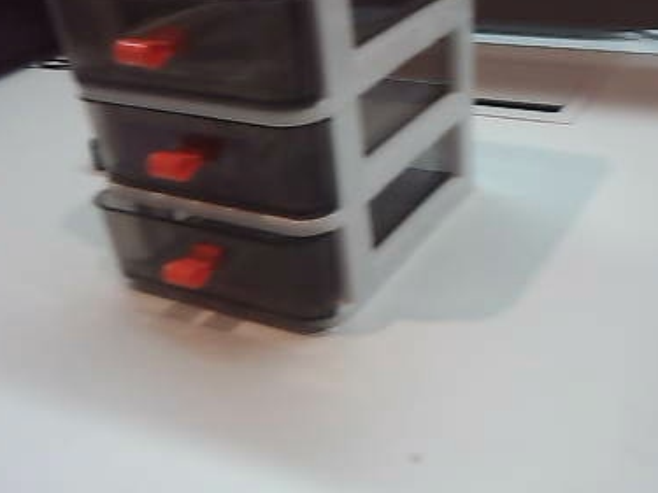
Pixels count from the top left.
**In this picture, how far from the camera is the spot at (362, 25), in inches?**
around 13.9 in

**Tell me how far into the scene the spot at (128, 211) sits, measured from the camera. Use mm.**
around 382 mm

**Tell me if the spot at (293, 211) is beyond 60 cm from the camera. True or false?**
false

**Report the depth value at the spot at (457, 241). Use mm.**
around 427 mm

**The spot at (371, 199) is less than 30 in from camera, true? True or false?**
true

